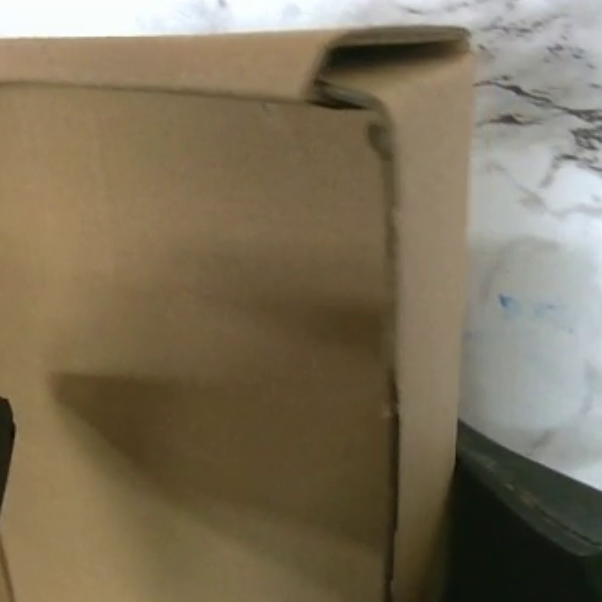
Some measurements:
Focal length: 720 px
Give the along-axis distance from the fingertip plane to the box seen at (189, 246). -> Approx. 0.6 inches.
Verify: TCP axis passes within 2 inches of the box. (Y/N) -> Y.
